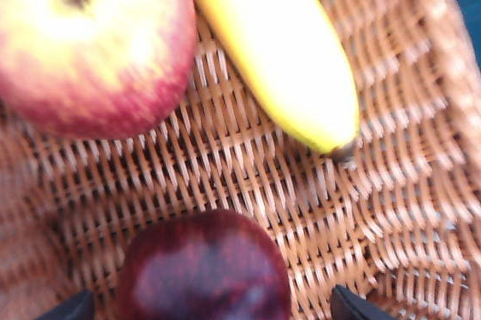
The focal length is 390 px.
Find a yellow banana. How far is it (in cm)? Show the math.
Location: (284, 68)
Opposite edges: (253, 92), (339, 41)
Span in pixels = sqrt((339 - 253)^2 + (92 - 41)^2) = 100 px
Real span ≈ 3.6 cm
Depth = focal length * real span / span in pixels = 390 * 3.6 / 100 = 14.0 cm
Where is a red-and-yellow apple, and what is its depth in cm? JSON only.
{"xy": [79, 60], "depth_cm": 10.7}
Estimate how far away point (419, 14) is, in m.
0.13
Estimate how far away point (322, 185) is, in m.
0.18
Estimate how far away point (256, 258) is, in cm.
11.7
